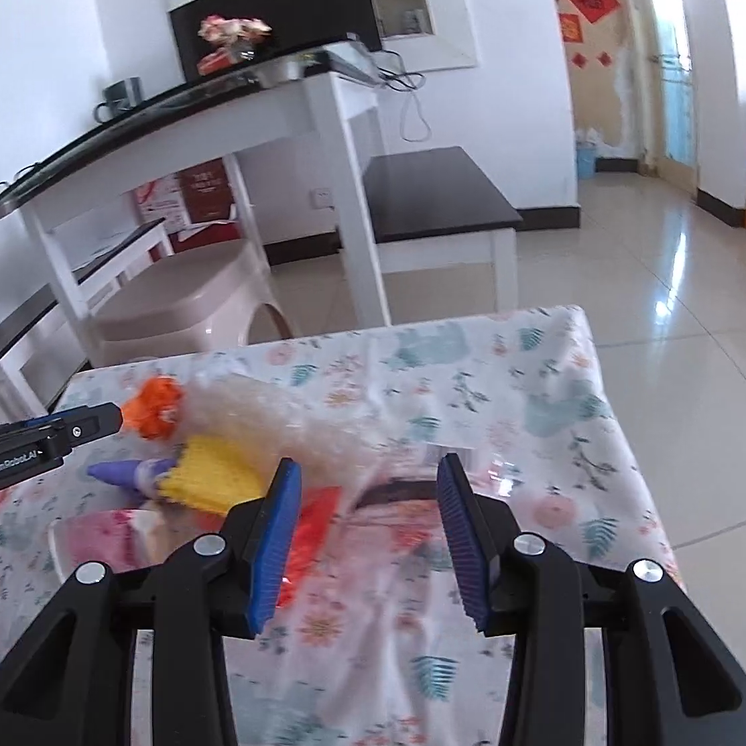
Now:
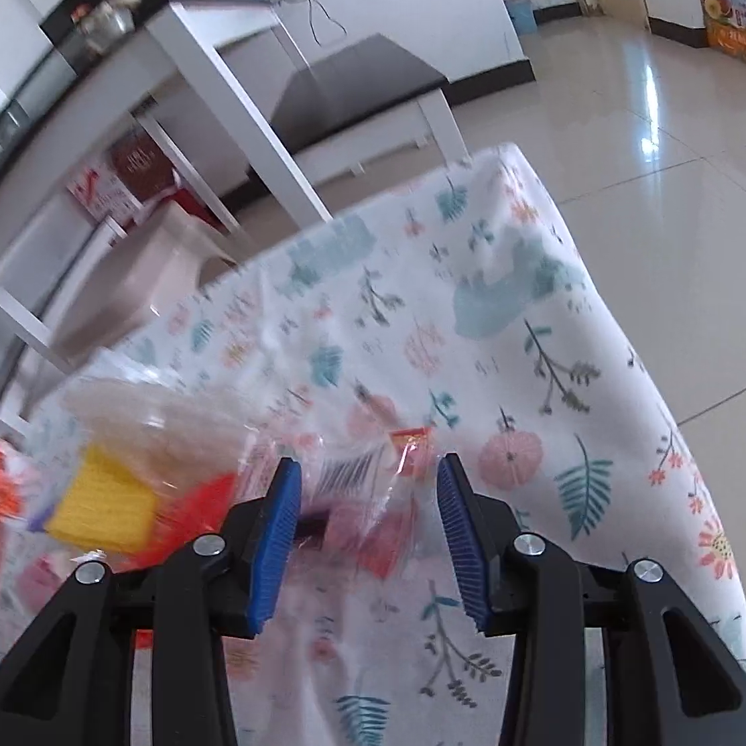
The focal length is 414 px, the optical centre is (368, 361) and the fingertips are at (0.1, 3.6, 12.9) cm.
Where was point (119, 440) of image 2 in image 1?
[260, 430]
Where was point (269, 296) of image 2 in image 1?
[376, 364]
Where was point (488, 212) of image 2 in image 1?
[557, 354]
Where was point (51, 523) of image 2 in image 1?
[167, 479]
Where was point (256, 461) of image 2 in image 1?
[373, 479]
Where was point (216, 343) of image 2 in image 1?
[318, 384]
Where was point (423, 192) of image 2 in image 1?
[511, 324]
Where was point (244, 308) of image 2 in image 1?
[351, 366]
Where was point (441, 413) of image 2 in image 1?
[510, 477]
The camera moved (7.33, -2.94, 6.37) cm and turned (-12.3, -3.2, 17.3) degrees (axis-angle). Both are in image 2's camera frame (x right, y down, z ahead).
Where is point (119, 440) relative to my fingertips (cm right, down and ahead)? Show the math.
Same point in image 1: (260, 430)
Lens distortion: too large to triangulate
Estimated depth ~ 17.1 cm
Right of the camera ~ -12.0 cm
Down from the camera ~ 3.8 cm
Offset = (right, down, depth) - fingertips = (-12.0, 3.8, 17.1) - (0.1, 3.6, 12.9) = (-12.1, 0.2, 4.2) cm
Between the fingers? no
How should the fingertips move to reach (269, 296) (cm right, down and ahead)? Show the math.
Same point in image 1: (376, 364)
Lens distortion: small
Without the rotation = (376, 364) rotated by (12.3, 3.2, -17.3) degrees = (386, 269)
Shift in x = 386 - 269 = 117 px
Pixels from centre = 386 - 368 = 18 px
Depth = (focal length * move right - pixels from centre * move ahead) / shift = (414 * 7.33 - 18 * 6.37) / 117 = (3034.62 - 114.66) / 117 = 2919.96 / 117 = 25.0 cm
Right of the camera = (x - centre x) * depth / focal length = (269 - 368) * 25.0 / 414 = -6.0 cm
Down from the camera = (y - centre y) * depth / focal length = (296 - 361) * 25.0 / 414 = -3.9 cm
Offset = (right, down, depth) - fingertips = (-6.0, -3.9, 25.0) - (0.1, 3.6, 12.9) = (-6.1, -7.5, 12.1) cm
Between the fingers? no
